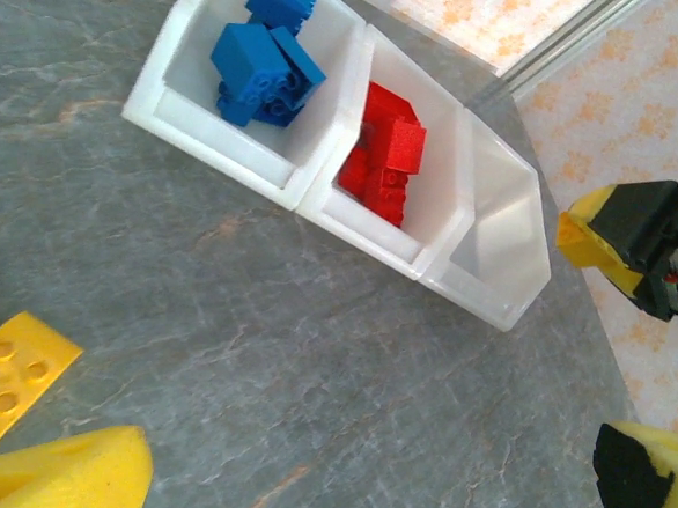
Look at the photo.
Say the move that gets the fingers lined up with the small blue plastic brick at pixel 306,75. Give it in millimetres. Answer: 47mm to the left, 61mm up
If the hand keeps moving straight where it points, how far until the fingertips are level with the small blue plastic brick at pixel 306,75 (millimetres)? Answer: approx. 286mm
